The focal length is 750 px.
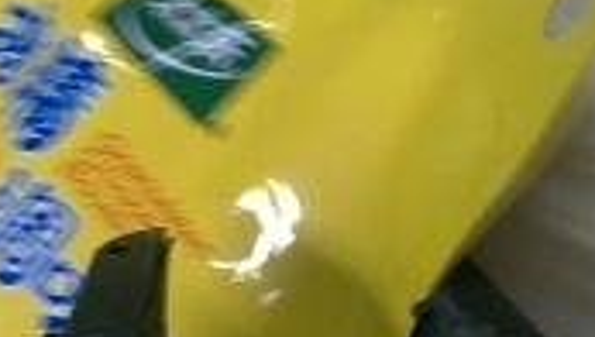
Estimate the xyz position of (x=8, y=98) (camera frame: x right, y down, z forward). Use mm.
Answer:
(-57, -14, 143)

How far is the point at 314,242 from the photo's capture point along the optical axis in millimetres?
97

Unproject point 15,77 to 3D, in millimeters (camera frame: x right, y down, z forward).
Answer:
(-56, -18, 145)

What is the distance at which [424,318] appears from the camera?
0.082 metres

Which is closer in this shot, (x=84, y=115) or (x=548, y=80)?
(x=548, y=80)

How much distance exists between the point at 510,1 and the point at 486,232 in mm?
35

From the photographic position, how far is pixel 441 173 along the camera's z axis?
9.2cm

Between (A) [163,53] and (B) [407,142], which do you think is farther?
(A) [163,53]

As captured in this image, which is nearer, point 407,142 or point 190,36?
point 407,142

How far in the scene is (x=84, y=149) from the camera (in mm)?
125

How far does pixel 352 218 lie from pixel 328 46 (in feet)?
0.083

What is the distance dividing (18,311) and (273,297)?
0.165 ft

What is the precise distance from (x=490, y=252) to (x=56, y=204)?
7.7 cm

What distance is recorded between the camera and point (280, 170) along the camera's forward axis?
103mm

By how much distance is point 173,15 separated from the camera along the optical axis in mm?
126

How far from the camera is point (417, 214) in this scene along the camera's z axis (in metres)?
0.092

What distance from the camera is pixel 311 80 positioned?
10.5cm

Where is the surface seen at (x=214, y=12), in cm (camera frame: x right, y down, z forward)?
(-1.4, -2.5, 12.2)

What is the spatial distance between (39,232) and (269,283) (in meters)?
0.053

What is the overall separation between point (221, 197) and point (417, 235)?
0.029 metres

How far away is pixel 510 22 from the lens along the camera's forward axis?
98 mm
